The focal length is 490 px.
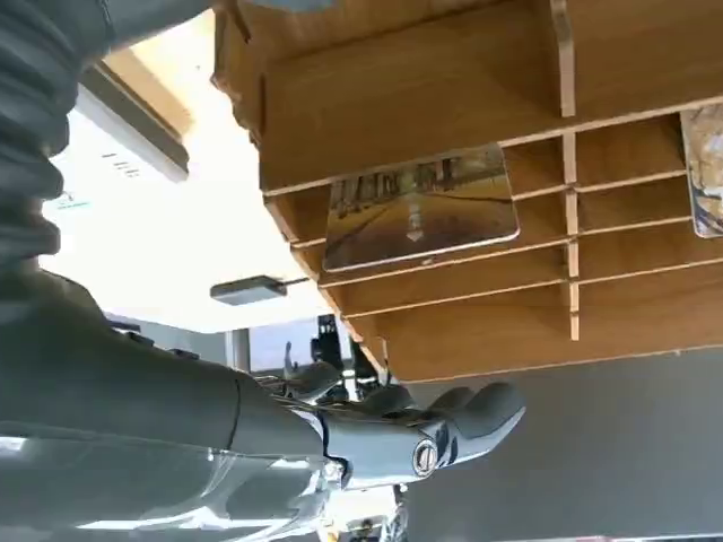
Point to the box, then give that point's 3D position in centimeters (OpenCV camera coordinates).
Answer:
(612,306), at (12.4, 1.8, 23.3)

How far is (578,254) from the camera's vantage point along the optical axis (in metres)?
0.196

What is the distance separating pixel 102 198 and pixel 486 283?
0.206 metres

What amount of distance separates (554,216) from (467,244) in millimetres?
71

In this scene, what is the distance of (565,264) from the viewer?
194mm

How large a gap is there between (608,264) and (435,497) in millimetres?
225

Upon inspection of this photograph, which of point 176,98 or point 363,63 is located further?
point 176,98

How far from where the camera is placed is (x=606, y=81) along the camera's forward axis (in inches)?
5.36

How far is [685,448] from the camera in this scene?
0.307 m

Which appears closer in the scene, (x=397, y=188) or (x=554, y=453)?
(x=397, y=188)

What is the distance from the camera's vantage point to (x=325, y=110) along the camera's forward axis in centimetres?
16.5

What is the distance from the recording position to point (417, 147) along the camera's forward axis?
14.9cm

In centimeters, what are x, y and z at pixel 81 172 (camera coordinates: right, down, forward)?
(-13.3, -4.7, 24.2)

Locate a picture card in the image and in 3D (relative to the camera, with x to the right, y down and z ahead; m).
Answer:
[418, 206], at (0.017, -0.019, 0.139)

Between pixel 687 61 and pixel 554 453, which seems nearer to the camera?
pixel 687 61

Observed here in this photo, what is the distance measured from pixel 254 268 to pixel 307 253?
320 millimetres

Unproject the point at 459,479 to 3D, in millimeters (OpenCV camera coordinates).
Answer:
(69, 148, 340)

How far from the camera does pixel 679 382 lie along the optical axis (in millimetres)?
325

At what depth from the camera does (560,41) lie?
121mm
